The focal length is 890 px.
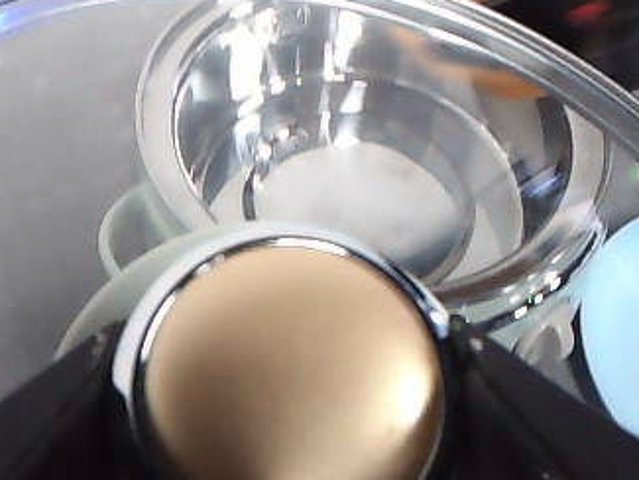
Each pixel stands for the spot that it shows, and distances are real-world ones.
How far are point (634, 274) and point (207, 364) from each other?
0.47 metres

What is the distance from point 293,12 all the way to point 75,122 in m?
0.41

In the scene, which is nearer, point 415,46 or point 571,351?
point 415,46

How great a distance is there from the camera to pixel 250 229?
0.12 metres

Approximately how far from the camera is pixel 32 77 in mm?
601

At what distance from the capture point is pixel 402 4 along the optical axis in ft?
0.62

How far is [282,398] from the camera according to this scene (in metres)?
0.11

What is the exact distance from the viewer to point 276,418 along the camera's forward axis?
0.11m

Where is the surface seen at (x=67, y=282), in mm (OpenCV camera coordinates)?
(-149, 25, 527)

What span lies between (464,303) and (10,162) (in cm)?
32.5

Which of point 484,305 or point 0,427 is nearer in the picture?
point 0,427

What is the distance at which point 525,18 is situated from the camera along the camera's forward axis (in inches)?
13.55

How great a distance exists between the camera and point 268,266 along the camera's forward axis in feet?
0.37

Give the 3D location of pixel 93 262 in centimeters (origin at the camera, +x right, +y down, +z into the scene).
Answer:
(-13.5, 1.4, 53.2)

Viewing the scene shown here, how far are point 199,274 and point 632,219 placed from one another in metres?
0.47

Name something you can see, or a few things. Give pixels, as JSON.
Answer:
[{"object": "open steamer", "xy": [350, 156]}]

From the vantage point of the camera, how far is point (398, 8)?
190 millimetres

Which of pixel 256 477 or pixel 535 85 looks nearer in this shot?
pixel 256 477
